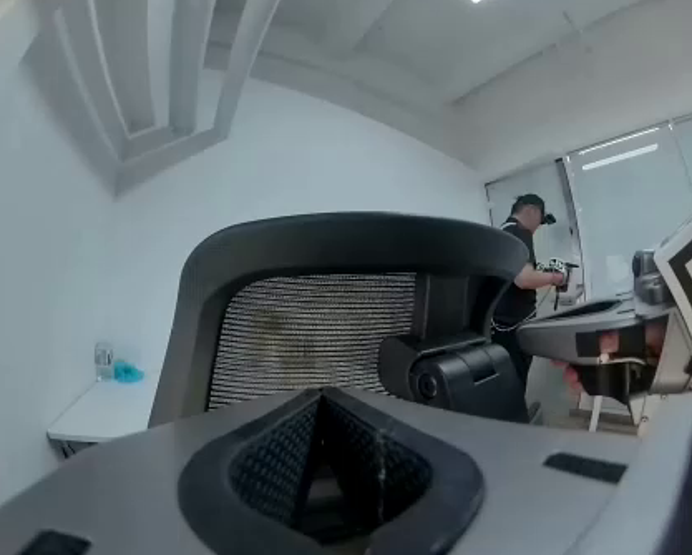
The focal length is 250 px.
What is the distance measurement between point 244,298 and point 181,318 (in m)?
0.04

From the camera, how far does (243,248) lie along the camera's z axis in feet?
0.35

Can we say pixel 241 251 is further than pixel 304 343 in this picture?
No

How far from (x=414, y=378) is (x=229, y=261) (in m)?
0.11

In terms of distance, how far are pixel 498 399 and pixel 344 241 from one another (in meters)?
0.12

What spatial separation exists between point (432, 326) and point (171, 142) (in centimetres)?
140.6

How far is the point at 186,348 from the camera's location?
5.13 inches

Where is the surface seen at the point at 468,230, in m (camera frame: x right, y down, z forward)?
(0.067, -0.025, 0.130)

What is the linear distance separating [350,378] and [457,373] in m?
0.07

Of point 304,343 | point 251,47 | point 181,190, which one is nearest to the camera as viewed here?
point 304,343

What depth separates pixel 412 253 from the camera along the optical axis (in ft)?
0.40

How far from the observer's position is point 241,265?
109mm

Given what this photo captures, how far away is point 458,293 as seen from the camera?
0.487ft

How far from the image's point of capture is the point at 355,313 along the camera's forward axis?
0.14 m

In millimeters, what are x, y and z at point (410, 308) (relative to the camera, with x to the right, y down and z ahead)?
(39, 19, 150)

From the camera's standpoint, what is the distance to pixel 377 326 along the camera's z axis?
149 mm

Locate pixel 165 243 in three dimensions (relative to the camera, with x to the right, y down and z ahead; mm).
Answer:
(-804, -143, 936)

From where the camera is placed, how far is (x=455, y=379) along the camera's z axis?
11.3 cm

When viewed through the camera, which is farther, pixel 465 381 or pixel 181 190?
pixel 181 190

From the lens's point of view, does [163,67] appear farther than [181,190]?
No

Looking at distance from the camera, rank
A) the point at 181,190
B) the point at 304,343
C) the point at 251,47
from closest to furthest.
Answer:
1. the point at 304,343
2. the point at 251,47
3. the point at 181,190

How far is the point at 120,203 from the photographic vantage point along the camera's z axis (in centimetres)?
81.9

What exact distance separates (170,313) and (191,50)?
1063mm
